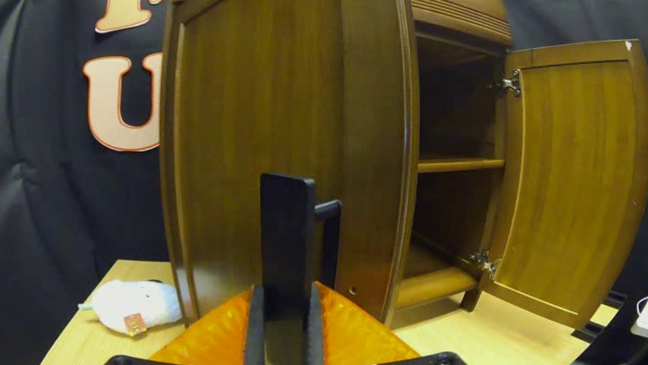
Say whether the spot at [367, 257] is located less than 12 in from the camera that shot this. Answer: yes
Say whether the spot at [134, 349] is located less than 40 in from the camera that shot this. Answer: yes
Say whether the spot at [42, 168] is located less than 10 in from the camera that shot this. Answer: no
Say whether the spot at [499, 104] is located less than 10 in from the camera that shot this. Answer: no
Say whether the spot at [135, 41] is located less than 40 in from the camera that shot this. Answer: yes
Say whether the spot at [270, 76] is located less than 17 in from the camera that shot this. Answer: yes
